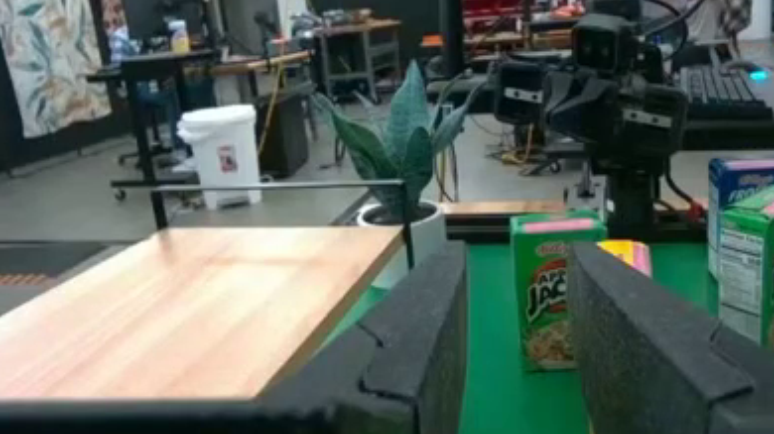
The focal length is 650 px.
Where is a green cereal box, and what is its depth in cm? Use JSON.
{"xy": [544, 232], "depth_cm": 49.6}
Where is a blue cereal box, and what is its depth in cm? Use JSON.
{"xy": [739, 177], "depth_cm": 61.7}
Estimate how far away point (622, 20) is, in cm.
63.4
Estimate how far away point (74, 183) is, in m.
5.052
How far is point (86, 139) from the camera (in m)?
5.959
